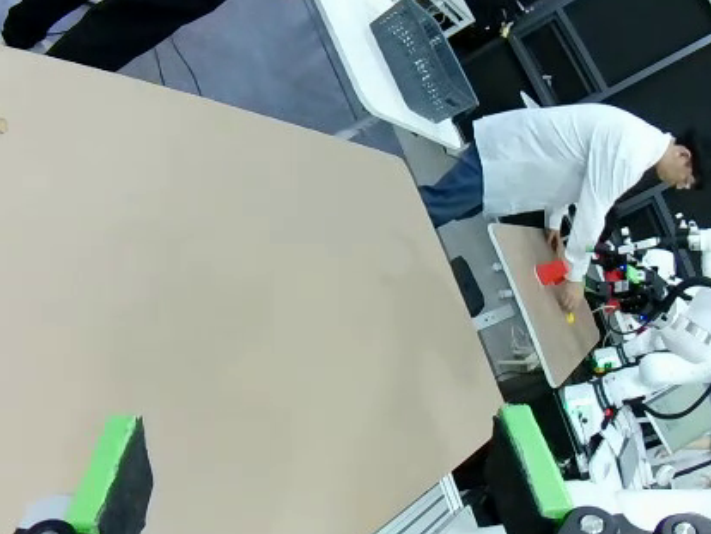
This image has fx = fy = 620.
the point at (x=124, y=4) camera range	1.155 metres
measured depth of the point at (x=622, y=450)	2.257 metres
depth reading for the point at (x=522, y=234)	2.298 metres
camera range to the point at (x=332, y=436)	0.714 metres
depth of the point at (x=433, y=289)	1.141 metres
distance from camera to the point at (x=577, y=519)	0.107 metres
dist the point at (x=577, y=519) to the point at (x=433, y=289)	1.039 metres
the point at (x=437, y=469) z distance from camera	0.875 metres
